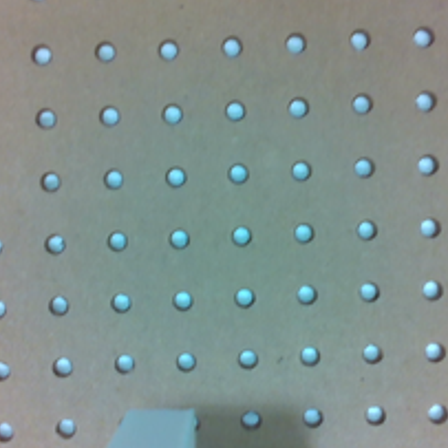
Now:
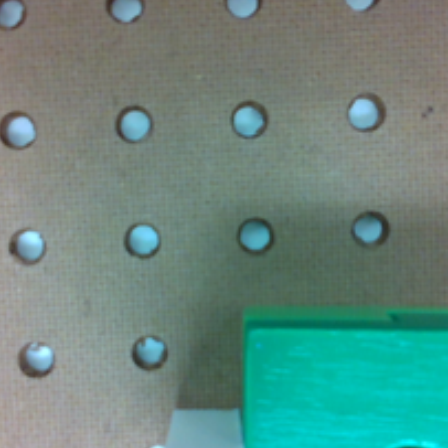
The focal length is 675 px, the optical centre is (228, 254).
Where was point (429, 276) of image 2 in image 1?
[282, 446]
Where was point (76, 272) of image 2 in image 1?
[92, 442]
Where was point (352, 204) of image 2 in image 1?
[241, 407]
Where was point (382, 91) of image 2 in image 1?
[256, 349]
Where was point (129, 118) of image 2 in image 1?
[122, 359]
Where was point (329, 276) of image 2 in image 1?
[229, 446]
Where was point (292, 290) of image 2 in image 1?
out of view
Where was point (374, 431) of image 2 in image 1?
out of view
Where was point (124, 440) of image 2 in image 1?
out of view
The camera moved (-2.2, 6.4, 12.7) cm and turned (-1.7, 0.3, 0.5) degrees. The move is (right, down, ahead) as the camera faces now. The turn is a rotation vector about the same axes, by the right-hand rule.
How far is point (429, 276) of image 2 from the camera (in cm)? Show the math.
Match in image 1: (282, 446)
Lens distortion: small
Corrected for the turn = (282, 446) rotated by (1.7, -0.3, -0.5) degrees = (280, 424)
Parallax in x = 280 − 429 = -149 px
Pixels from centre = 280 − 228 = 52 px
Depth = (focal length × move right − pixels from centre × move ahead) ÷ parallax = (675 × (-2.2) − 52 × 12.7) ÷ (-149) = (-1485 − 660.4) ÷ (-149) = -2145.4 ÷ (-149) = 14.4 cm
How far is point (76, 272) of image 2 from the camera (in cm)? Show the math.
Match in image 1: (92, 442)
Lens distortion: small
Corrected for the turn = (92, 442) rotated by (1.7, -0.3, -0.5) degrees = (91, 422)
Parallax in y = 422 − 272 = 150 px
Pixels from centre = 422 − 254 = 168 px
Depth = (focal length × move down − pixels from centre × move ahead) ÷ parallax = (675 × 6.4 − 168 × 12.7) ÷ 150 = (4320 − 2133.6) ÷ 150 = 2186.4 ÷ 150 = 14.6 cm
